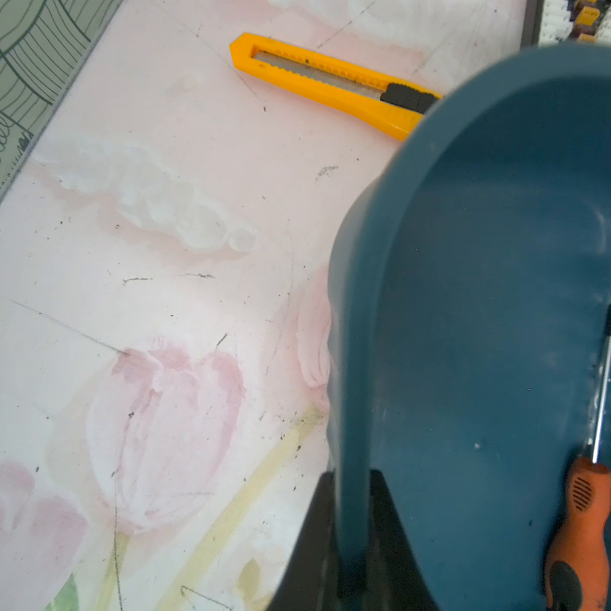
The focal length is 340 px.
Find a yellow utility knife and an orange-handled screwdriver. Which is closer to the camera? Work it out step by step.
Yellow utility knife: pixel (333, 84), depth ≈ 22.2 cm
Orange-handled screwdriver: pixel (578, 528), depth ≈ 16.7 cm
Compare the depths: 16.7 < 22.2
Closer to the camera: orange-handled screwdriver
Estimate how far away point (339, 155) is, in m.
0.23
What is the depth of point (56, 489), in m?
0.19
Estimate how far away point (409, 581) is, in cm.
6.0
